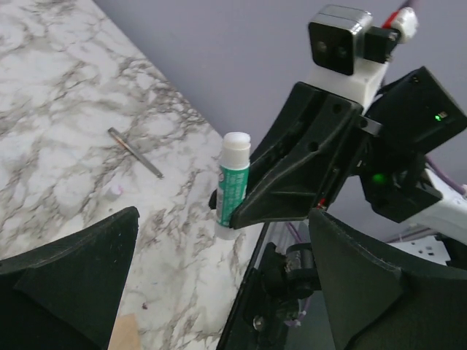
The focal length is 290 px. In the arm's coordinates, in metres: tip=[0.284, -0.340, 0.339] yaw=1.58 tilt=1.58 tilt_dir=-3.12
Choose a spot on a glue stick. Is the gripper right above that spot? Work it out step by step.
Glue stick: pixel (234, 162)
Where the gripper would land: (56, 331)
Offset right in the picture ≈ 0.005 m
Offset up in the picture ≈ 0.039 m
Picture right, in the arm's axes = (cos(yaw), sin(yaw)) = (cos(1.58), sin(1.58)) = (-0.009, 1.000)
Picture up, in the arm's axes = (-sin(yaw), cos(yaw)) = (-1.000, -0.009)
Move = offset right · picture right + offset up · picture up = 0.005 · (-0.009, 1.000) + 0.039 · (-1.000, -0.009) = (-0.039, 0.005) m
Target = tip + move = (0.284, -0.340) + (-0.039, 0.005) = (0.245, -0.335) m
Distance to move = √((-0.039)² + 0.005²) = 0.039 m
Lined up (within 0.02 m)? 0.039 ≥ 0.02, so no
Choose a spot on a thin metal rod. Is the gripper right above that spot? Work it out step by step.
Thin metal rod: pixel (112, 131)
Where the gripper would land: (56, 331)
Offset right in the picture ≈ -0.031 m (measured in the arm's xy plane; from this camera angle, the point appears right of the landing spot)
Offset up in the picture ≈ 0.323 m
Picture right, in the arm's axes = (cos(yaw), sin(yaw)) = (cos(1.58), sin(1.58)) = (-0.009, 1.000)
Picture up, in the arm's axes = (-sin(yaw), cos(yaw)) = (-1.000, -0.009)
Move = offset right · picture right + offset up · picture up = -0.031 · (-0.009, 1.000) + 0.323 · (-1.000, -0.009) = (-0.323, -0.034) m
Target = tip + move = (0.284, -0.340) + (-0.323, -0.034) = (-0.039, -0.374) m
Distance to move = √((-0.323)² + (-0.034)²) = 0.325 m
Lined up (within 0.02 m)? 0.325 ≥ 0.02, so no
